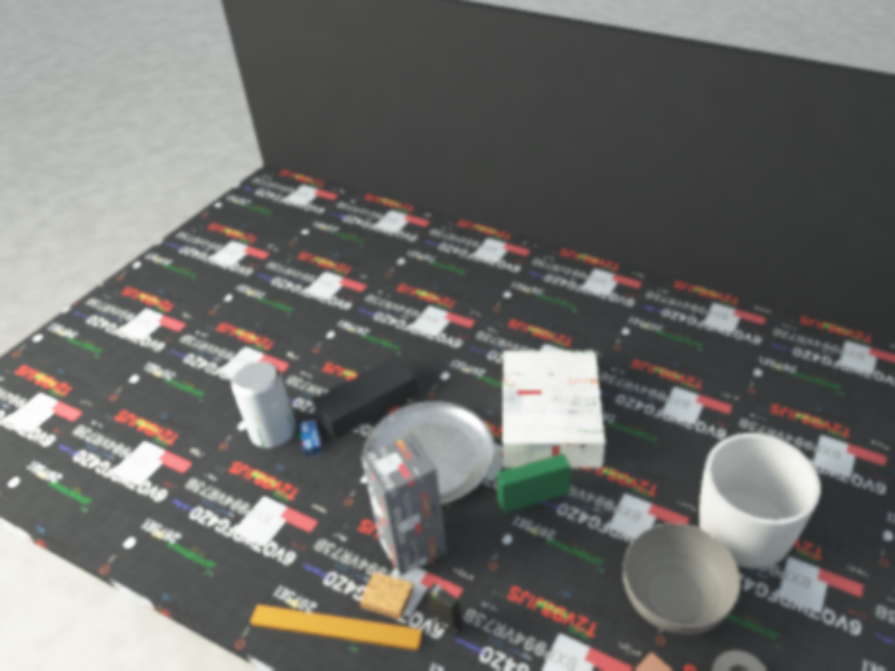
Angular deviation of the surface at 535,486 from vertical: 1 degree
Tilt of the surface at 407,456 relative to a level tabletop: 0 degrees
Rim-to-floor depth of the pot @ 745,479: 0.11m
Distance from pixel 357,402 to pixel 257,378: 0.15m
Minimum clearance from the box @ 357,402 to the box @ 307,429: 0.01m
